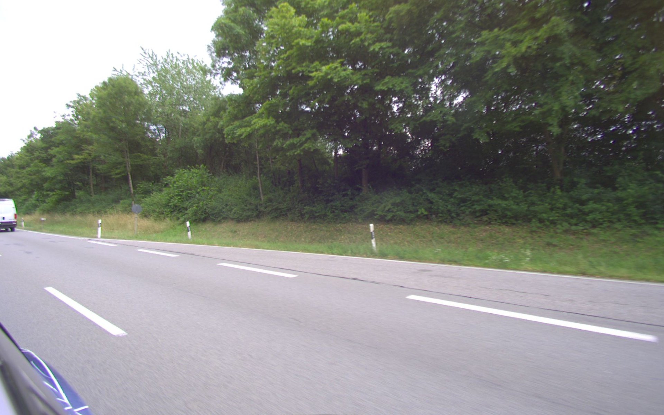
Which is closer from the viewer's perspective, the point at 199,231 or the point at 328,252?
the point at 328,252

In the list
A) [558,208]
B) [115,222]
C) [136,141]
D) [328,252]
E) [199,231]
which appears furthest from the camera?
[136,141]

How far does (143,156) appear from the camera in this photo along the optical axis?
36.2 m

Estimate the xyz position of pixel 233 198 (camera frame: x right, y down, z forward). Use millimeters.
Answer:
(-6346, -525, 23554)

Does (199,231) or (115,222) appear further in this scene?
(115,222)

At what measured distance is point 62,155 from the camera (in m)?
42.1

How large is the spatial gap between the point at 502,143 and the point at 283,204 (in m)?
12.3

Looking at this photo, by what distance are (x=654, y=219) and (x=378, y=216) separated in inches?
383

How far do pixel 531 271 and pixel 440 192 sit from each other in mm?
8733

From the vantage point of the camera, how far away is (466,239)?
1332 cm

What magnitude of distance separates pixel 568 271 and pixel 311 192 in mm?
15580

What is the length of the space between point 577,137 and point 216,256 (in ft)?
50.3

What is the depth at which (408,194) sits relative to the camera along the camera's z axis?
53.6 ft

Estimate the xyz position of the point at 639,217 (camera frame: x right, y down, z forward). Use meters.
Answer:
(10.15, 0.34, 11.20)

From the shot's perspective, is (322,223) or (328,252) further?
(322,223)

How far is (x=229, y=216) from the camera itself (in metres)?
22.1

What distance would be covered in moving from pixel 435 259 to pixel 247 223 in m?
14.1

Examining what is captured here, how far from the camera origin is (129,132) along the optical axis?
107ft

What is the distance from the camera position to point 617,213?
1169 centimetres

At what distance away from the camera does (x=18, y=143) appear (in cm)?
4355

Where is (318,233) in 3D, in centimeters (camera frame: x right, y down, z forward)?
(-43, 134, 1758)

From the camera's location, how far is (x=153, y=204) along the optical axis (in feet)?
93.2

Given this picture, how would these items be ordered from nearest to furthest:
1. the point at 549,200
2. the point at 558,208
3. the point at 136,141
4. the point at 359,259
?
the point at 359,259 → the point at 558,208 → the point at 549,200 → the point at 136,141
